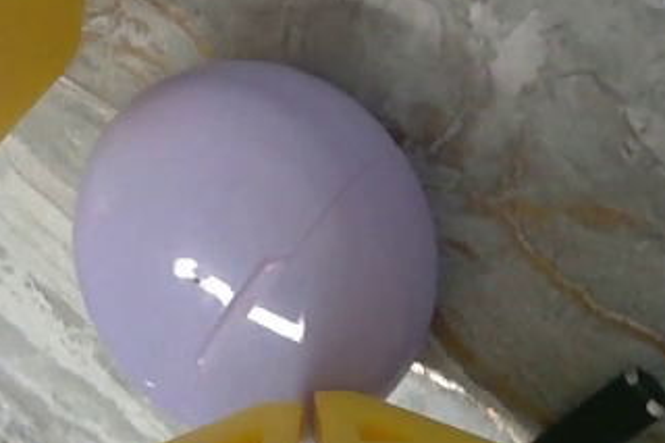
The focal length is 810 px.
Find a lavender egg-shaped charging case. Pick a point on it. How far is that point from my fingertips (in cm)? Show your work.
Where the fingertips would meet: at (309, 433), depth ≈ 9.3 cm
Lavender egg-shaped charging case: at (256, 238), depth ≈ 9.2 cm
Forward = object depth − fingertip depth = 9.2 − 9.3 = -0.1 cm
Right of the fingertips ≈ -0.6 cm
Down from the fingertips ≈ -2.3 cm
Straight-line distance = √(forward² + right² + down²) = √((-0.1)² + (-0.6)² + (-2.3)²) = 2.4 cm
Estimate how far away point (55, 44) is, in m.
0.099
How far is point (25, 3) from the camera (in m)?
0.088
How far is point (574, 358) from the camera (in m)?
0.098
